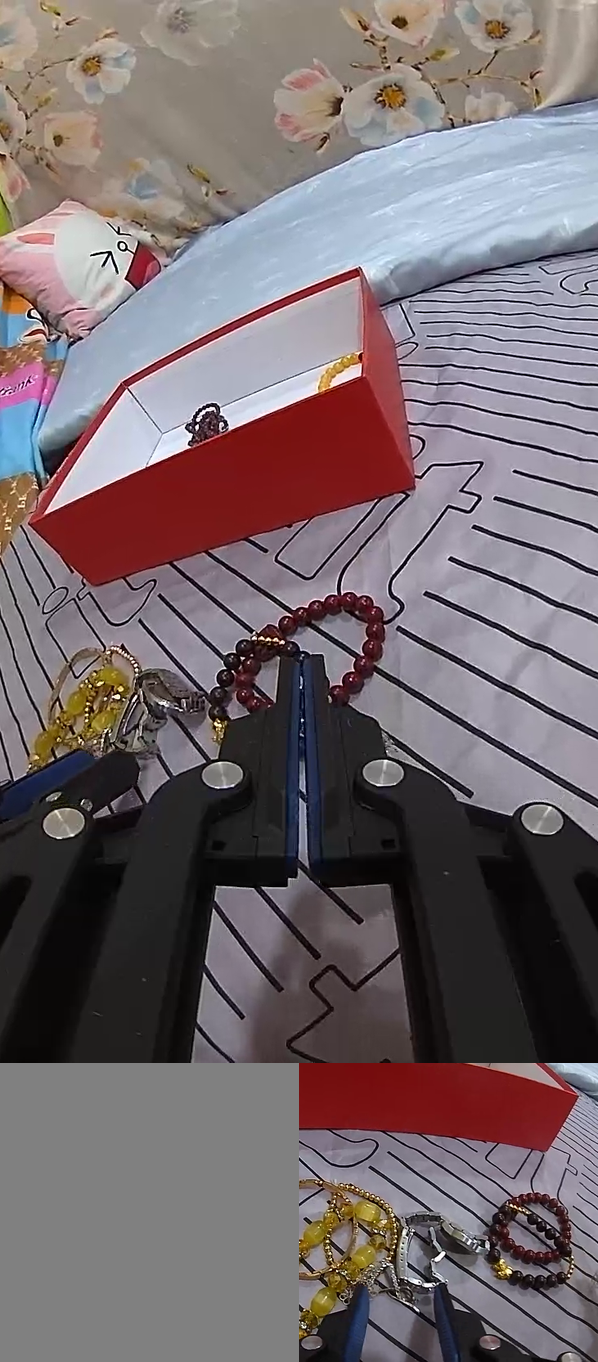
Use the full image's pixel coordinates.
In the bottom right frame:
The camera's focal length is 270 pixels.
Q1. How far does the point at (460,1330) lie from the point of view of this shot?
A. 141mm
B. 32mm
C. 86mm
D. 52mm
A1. C

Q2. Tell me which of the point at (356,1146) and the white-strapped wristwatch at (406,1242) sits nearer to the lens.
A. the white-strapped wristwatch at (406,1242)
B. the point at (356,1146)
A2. A

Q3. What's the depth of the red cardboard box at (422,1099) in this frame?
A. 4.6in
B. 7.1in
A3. B

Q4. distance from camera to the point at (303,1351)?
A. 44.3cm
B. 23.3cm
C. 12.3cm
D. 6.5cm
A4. D

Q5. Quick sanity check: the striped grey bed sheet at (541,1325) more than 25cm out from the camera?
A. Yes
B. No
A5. B

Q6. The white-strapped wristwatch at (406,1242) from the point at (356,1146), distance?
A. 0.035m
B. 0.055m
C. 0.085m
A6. C

